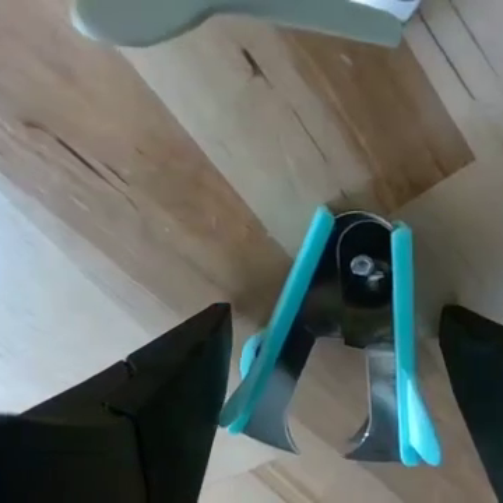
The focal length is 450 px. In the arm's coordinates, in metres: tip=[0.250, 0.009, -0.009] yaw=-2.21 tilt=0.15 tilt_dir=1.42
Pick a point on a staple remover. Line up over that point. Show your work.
Staple remover: at (343, 343)
Where the gripper would land: (342, 334)
Gap right in the image ≈ -0.001 m
Gap up in the image ≈ 0.001 m
Image right, in the arm's axes = (cos(yaw), sin(yaw)) = (cos(-2.21), sin(-2.21)) = (-0.597, -0.803)
Image up, in the arm's axes = (-sin(yaw), cos(yaw)) = (0.803, -0.597)
Move = gap right × image right + gap up × image up = -0.001 × (-0.597, -0.803) + 0.001 × (0.803, -0.597) = (0.001, 0.000) m
Goal = tip + move = (0.250, 0.009) + (0.001, 0.000) = (0.251, 0.009) m
Distance to move = √(0.001² + 0.000²) = 0.001 m
Lined up to begin with (within 0.02 m)? 0.001 < 0.02, so yes
